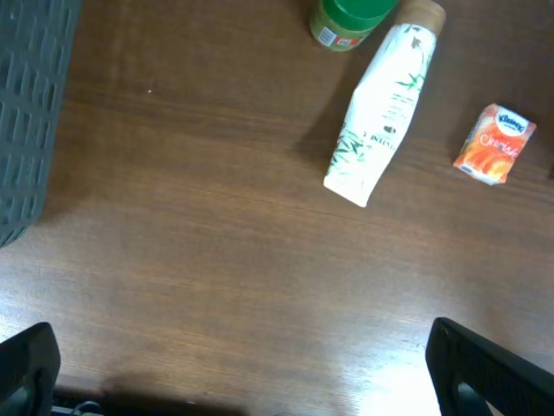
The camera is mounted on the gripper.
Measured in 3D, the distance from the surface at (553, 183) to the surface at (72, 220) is 553 mm.
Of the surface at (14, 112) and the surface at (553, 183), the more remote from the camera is the surface at (553, 183).
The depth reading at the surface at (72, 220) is 395 mm.
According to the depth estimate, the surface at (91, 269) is 400 mm from the camera.
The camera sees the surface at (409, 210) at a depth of 442 mm.
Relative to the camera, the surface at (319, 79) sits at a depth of 422 mm.
